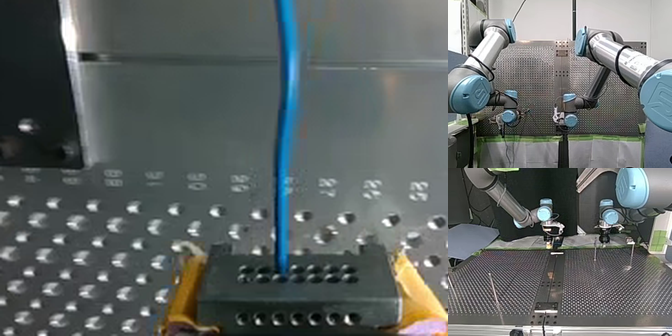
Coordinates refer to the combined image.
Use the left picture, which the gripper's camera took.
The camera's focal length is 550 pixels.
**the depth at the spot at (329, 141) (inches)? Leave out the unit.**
9.2

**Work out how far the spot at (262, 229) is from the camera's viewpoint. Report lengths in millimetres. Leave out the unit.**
256

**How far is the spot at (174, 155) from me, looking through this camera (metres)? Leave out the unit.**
0.253

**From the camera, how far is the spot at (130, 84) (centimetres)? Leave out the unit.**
24.6

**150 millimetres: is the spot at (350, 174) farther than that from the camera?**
yep

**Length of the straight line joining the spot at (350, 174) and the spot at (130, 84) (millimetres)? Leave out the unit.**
102

